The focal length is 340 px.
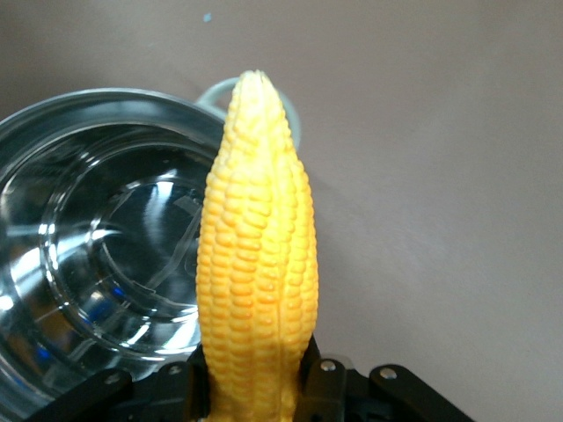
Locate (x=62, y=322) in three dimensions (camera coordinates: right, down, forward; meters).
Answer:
(-0.185, 0.092, 0.282)

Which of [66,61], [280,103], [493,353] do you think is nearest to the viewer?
[280,103]

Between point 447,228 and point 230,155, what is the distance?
1.057 ft

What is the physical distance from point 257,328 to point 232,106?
7.6 cm

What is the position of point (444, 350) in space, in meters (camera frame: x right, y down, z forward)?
(0.183, 0.157, 0.383)

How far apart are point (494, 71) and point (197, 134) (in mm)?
319

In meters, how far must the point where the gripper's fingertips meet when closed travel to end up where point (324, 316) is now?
0.217

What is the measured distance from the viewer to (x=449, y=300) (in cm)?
37.7

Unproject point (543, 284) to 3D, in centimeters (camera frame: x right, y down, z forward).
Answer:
(29.6, 8.2, 38.4)

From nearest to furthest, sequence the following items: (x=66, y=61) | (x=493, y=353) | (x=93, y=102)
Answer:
(x=93, y=102) < (x=66, y=61) < (x=493, y=353)

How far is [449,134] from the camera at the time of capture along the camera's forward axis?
1.168 feet

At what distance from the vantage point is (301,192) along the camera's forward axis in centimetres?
11.8

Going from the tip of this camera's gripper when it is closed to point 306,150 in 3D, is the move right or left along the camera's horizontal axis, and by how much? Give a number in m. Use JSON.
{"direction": "right", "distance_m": 0.034}

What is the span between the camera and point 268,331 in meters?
0.115

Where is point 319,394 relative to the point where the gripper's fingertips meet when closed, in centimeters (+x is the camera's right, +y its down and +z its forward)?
(2.1, -0.9, -6.9)

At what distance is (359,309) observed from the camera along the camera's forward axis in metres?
0.370

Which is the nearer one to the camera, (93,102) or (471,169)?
(93,102)

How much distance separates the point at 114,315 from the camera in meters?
0.314

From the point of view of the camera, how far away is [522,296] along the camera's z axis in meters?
0.384

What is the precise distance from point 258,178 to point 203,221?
0.025 meters

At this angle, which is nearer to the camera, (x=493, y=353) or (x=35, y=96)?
(x=35, y=96)

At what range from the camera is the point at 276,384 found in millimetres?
119

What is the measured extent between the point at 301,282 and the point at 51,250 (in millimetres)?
270

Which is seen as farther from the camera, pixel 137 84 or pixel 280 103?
pixel 137 84

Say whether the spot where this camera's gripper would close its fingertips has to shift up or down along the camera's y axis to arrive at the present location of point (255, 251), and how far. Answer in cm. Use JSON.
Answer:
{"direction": "up", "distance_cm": 4.7}

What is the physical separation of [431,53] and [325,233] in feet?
0.704

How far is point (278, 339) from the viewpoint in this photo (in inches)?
4.58
